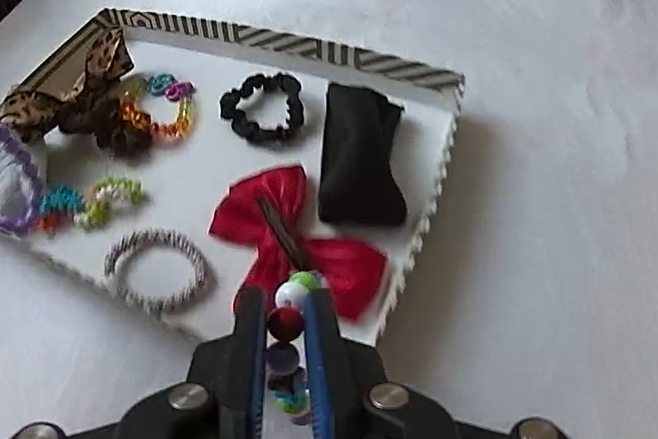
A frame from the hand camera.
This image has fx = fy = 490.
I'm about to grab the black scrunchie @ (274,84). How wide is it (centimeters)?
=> approximately 6 cm
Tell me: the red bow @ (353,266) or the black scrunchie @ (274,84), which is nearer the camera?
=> the red bow
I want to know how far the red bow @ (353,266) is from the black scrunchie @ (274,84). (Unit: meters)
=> approximately 0.16 m
